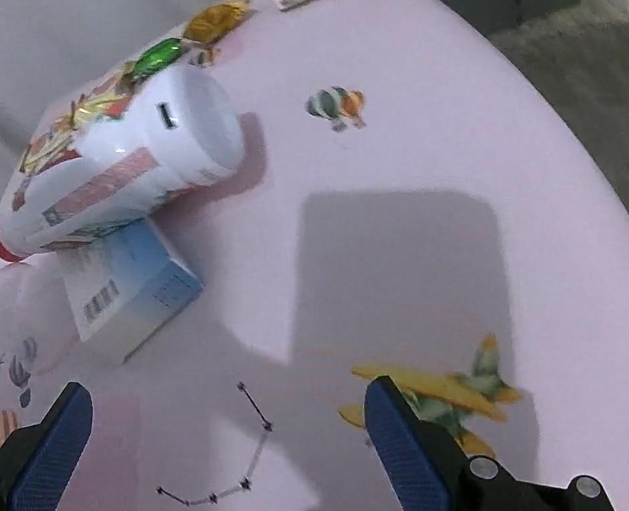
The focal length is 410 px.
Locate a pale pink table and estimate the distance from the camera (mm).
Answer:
(463,159), 199 mm

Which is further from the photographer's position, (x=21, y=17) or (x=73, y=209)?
(x=21, y=17)

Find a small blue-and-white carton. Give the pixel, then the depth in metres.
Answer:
(129, 293), 0.196 metres

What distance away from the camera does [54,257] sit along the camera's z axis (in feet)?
0.988

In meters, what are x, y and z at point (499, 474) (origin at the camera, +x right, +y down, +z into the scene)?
(0.042, 0.044, 0.073)

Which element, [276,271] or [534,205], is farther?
[276,271]

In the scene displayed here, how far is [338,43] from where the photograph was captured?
11.97 inches

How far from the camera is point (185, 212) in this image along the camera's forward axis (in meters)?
0.259

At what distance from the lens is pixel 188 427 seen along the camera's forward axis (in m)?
0.174

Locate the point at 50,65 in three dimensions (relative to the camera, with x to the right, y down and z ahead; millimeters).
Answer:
(-679, -540, 859)

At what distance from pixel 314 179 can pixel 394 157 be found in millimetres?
47

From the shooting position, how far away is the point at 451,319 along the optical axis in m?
0.159

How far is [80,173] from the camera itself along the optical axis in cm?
18.5

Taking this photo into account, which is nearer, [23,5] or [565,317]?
[565,317]

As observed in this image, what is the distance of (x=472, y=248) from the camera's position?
17.2 cm

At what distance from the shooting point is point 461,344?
0.499 feet

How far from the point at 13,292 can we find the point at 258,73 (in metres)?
0.300

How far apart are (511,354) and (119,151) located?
192mm

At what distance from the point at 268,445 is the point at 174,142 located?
13.9cm
